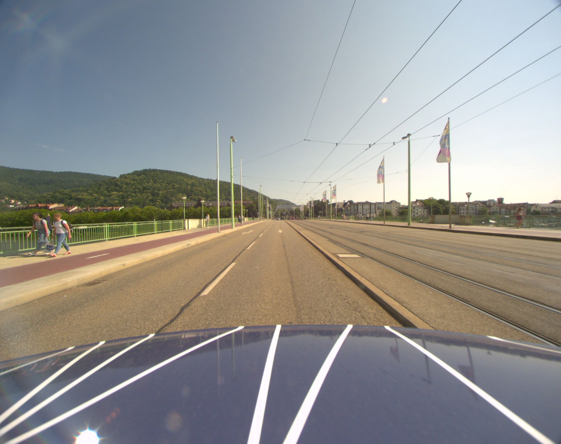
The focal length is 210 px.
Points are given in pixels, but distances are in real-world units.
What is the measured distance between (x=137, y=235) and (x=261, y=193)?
4937 cm

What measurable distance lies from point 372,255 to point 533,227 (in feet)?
61.5

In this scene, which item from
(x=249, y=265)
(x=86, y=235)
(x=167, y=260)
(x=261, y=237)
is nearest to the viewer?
(x=249, y=265)

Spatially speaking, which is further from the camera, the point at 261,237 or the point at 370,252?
the point at 261,237

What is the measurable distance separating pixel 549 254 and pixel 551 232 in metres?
10.9

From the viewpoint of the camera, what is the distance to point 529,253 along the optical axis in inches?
333

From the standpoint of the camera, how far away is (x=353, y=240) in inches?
491

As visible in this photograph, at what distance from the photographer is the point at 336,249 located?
9.42 m

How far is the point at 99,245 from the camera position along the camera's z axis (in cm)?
1150

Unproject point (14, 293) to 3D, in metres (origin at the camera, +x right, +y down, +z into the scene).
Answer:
(-5.64, 1.51, 4.44)

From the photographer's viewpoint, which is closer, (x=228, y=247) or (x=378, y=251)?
(x=378, y=251)

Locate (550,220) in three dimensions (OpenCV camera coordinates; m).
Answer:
(19.95, -0.10, 15.76)

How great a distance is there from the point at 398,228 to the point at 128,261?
84.2ft

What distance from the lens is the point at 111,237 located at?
12.6 metres

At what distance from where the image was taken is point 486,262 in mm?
6571

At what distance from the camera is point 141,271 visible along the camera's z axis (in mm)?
6842

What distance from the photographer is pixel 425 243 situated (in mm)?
10605

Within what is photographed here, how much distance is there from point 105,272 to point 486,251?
1328 centimetres

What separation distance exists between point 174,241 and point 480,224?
1094 inches

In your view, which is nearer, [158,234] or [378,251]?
[378,251]

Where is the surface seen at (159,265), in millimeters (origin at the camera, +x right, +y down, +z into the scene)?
(-4379, 1569, 7607)

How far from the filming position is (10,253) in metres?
7.86

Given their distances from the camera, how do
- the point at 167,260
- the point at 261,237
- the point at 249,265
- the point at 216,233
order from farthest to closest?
the point at 216,233 → the point at 261,237 → the point at 167,260 → the point at 249,265
